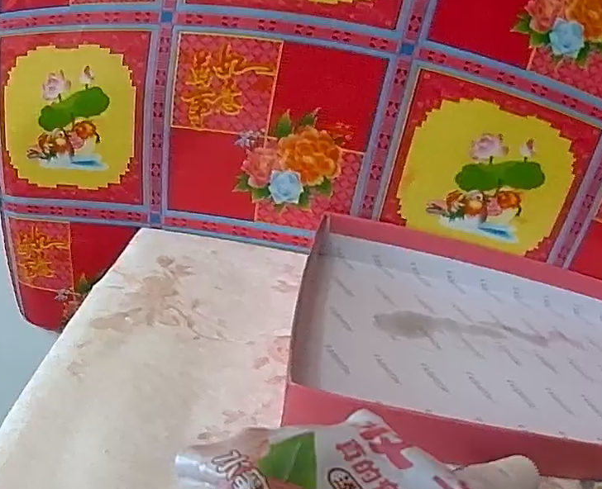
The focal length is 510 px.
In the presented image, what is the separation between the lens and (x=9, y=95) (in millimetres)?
327

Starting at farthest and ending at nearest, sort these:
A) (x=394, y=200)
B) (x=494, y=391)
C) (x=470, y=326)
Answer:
(x=394, y=200), (x=470, y=326), (x=494, y=391)

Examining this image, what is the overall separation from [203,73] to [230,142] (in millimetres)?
51

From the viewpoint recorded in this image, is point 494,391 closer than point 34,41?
Yes

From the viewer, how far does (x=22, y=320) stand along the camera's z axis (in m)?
0.427

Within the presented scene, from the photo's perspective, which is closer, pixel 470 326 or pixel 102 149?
pixel 470 326

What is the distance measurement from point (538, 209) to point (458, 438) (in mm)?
196

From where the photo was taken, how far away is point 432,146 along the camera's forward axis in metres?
0.320

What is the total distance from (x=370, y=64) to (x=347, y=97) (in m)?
0.026

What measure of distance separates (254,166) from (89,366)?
172mm

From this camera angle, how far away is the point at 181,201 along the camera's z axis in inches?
14.14

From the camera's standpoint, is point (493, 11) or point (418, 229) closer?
point (493, 11)

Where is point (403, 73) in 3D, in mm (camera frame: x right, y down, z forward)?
(60, -110, 301)

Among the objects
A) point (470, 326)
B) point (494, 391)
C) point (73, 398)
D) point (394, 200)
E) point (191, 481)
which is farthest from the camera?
point (394, 200)

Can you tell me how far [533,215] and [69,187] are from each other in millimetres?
339

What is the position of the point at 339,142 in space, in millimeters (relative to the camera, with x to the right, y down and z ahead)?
(24, -67, 326)

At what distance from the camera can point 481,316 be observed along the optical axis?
1.051ft

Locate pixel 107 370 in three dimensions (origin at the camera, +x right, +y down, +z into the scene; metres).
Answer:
(-0.096, 0.057, 0.230)

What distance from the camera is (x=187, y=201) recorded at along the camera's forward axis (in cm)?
35.8

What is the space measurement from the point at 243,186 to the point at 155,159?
0.066m

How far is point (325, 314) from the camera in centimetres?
29.4

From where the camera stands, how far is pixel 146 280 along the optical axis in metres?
0.300

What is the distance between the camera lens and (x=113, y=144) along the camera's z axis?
1.115 feet
